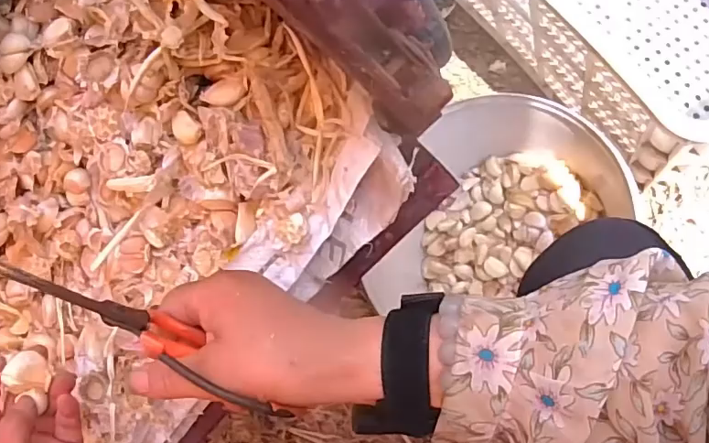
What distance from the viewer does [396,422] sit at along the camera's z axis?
256mm

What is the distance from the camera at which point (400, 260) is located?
2.221 ft

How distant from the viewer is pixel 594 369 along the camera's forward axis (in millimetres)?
203

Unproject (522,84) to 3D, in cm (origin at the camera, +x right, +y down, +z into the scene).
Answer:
(23.1, -20.4, 76.9)

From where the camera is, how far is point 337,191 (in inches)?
13.57

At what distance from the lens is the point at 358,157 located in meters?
0.330

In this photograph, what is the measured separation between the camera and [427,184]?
377 millimetres

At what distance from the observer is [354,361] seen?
24.8 cm

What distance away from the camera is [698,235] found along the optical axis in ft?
2.033

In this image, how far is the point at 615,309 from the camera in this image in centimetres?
21.1

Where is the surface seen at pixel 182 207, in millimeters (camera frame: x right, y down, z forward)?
(-124, -14, 397)
